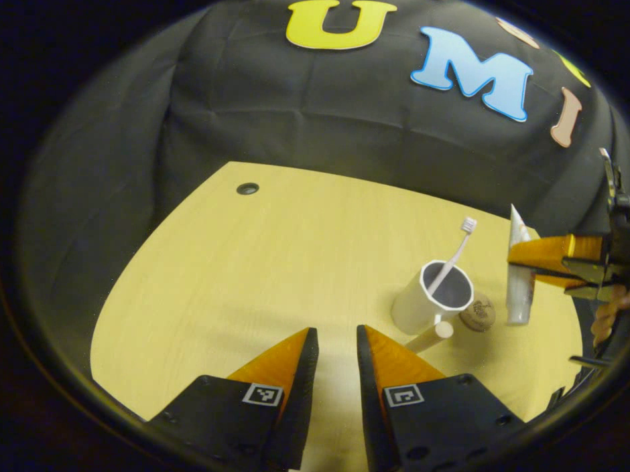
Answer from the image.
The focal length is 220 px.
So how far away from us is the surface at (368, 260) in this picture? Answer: 14.7 inches.
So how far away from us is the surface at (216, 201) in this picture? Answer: 18.5 inches.
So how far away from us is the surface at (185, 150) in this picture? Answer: 25.9 inches.
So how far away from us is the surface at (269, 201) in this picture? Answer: 19.2 inches.
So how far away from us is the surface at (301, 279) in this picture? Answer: 13.0 inches.
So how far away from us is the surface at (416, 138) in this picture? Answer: 20.1 inches.
